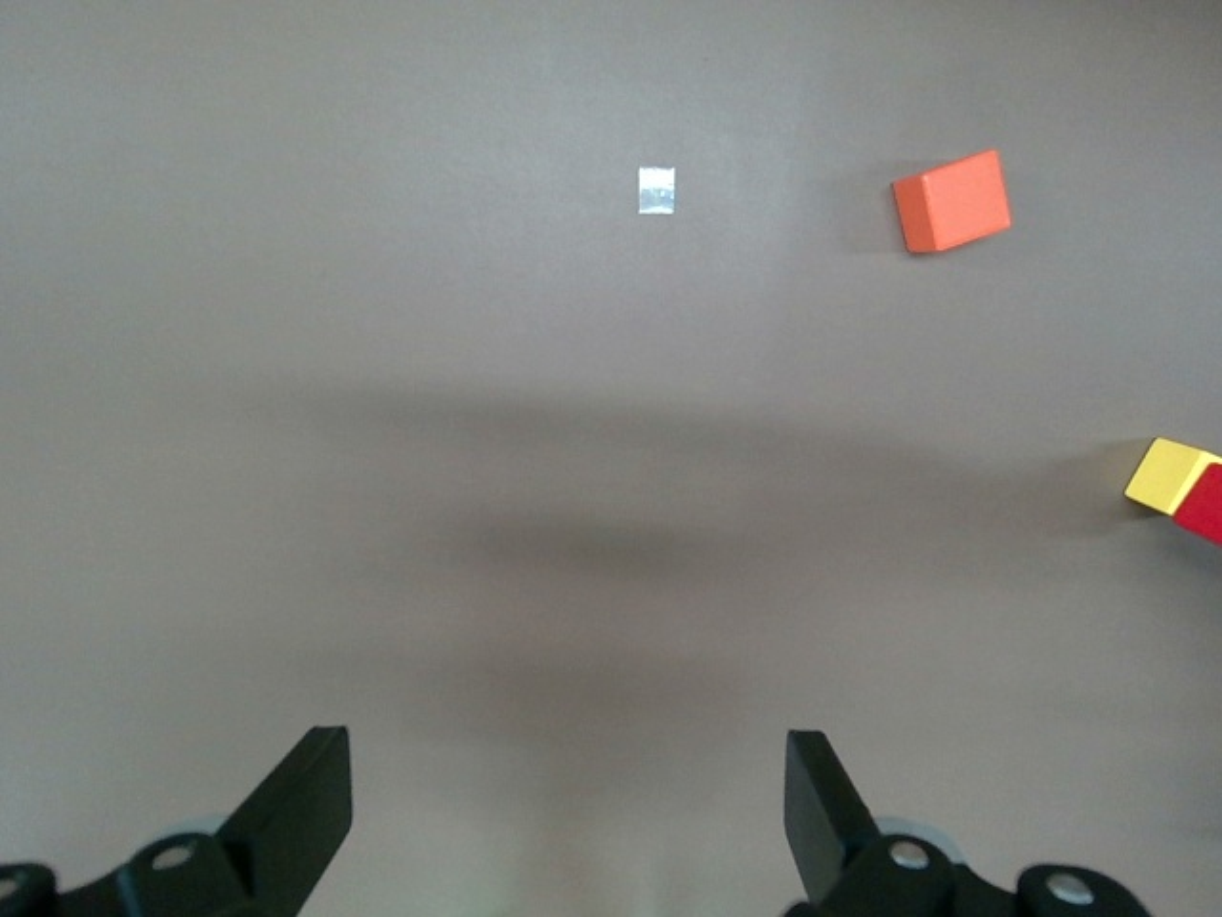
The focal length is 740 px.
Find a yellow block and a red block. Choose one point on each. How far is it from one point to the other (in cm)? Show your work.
Yellow block: pixel (1169, 472), depth ≈ 53.5 cm
Red block: pixel (1194, 507), depth ≈ 51.0 cm
Offset in the image plane ≈ 2.4 cm
Depth offset = 53.5 - 51.0 = 2.5 cm
Distance = √(offset in the image plane² + depth offset²) = √(2.4² + 2.5²) = 3.5 cm
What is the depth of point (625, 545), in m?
0.57
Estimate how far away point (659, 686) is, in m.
0.60
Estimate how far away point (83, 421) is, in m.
0.53
